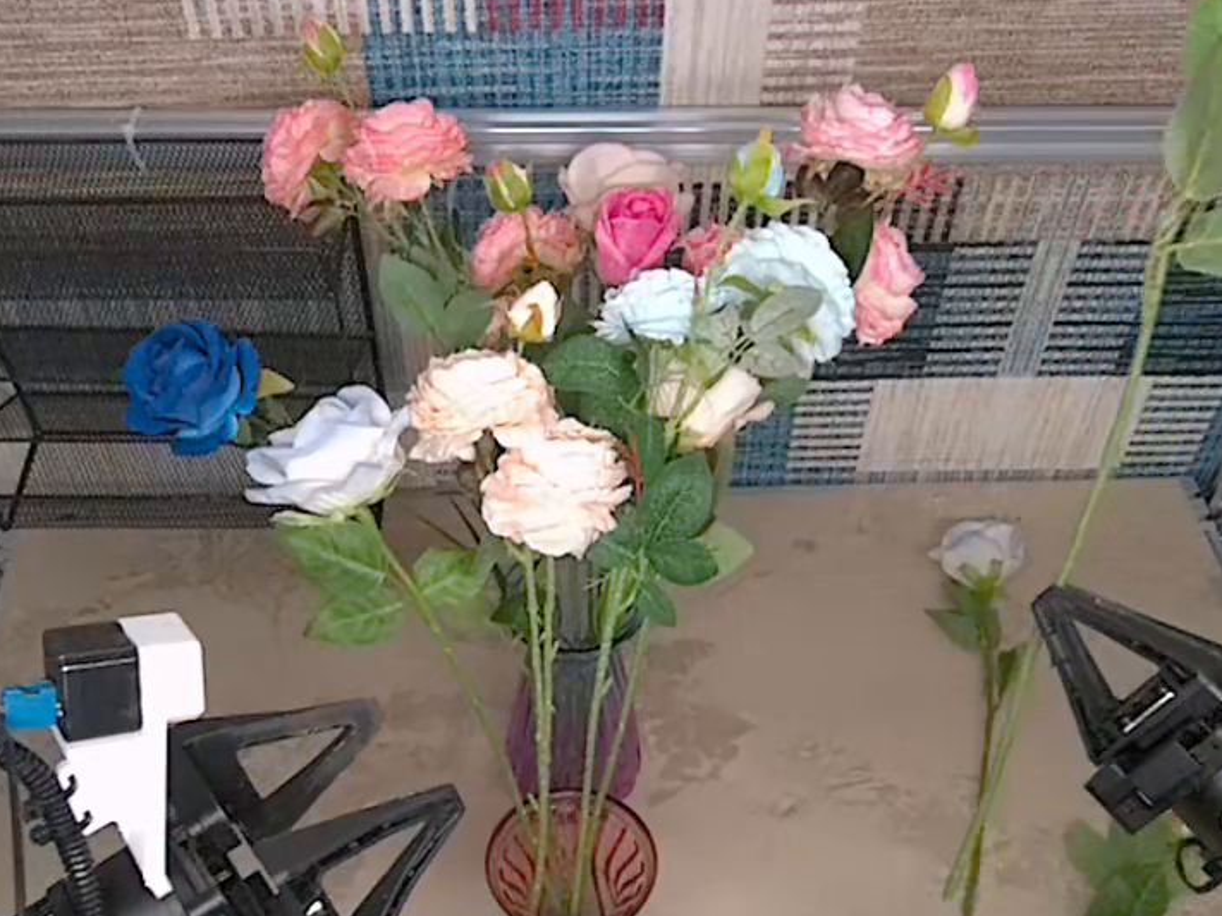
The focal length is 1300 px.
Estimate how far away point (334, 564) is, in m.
0.682
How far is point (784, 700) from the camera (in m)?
1.087
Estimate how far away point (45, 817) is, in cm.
43.8
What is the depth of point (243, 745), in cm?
51.7
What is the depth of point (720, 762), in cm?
105.0
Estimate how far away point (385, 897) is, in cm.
47.1
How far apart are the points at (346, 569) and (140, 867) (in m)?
0.262
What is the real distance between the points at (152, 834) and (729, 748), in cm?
67.5
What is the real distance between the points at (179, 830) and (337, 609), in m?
0.241
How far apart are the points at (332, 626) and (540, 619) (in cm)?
11.2
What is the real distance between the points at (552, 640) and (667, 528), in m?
0.089
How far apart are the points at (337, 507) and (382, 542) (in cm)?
4.3
